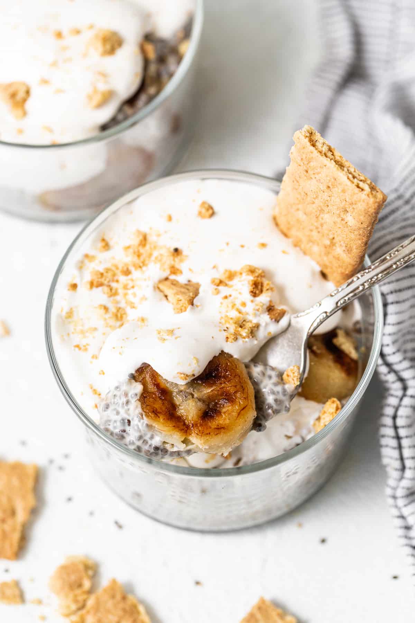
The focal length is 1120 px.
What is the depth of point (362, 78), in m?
0.41
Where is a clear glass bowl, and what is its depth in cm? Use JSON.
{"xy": [219, 484], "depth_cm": 31.7}
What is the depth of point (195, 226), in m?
0.34
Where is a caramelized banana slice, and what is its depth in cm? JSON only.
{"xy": [200, 405], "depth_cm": 30.0}
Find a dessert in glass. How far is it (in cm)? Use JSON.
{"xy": [208, 343], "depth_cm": 30.8}
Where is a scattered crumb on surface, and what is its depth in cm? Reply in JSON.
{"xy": [72, 584], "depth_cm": 34.8}
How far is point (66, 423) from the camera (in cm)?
37.4
